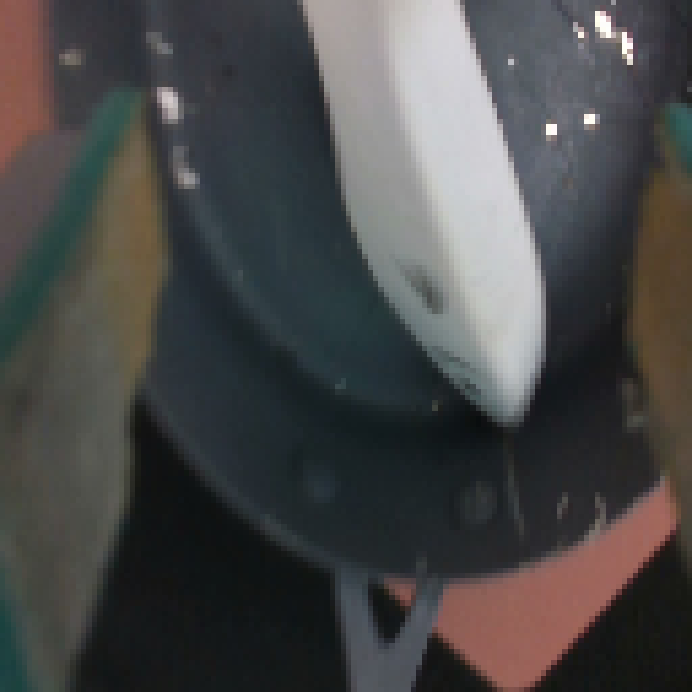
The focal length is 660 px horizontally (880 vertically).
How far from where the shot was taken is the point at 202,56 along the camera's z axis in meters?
0.156

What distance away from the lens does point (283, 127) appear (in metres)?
0.163

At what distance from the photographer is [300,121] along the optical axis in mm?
164

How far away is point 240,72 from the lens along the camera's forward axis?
0.158 meters

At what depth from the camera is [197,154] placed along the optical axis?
163 mm

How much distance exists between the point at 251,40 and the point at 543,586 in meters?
0.174

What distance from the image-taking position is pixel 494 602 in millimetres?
241

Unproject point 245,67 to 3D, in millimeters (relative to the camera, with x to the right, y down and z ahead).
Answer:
(-24, -51, 158)

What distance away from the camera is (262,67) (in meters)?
0.158

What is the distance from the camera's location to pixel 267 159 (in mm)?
165

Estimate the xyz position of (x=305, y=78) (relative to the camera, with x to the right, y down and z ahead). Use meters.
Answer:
(-0.010, -0.050, 0.160)
